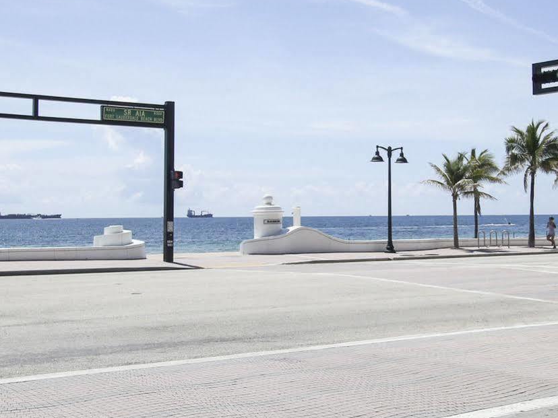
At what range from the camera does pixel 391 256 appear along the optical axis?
37167mm

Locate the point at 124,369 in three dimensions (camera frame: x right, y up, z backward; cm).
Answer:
(-173, -183, -970)

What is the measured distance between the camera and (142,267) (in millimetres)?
29806

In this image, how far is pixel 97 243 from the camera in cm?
4162

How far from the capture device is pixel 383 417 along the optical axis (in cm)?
716

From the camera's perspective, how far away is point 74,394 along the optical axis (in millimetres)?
8412

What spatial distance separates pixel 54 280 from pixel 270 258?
499 inches

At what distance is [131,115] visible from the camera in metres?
33.8

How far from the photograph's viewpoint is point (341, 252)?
128 feet

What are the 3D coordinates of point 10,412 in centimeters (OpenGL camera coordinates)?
(-236, -181, -772)

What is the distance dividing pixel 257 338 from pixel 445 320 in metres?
3.62

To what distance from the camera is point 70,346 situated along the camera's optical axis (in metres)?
11.5

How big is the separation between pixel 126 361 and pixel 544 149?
1577 inches

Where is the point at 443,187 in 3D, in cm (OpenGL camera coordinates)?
(936, 122, -4606)

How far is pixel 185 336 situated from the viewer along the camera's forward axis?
12.2 meters

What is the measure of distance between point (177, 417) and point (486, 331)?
6.51 metres
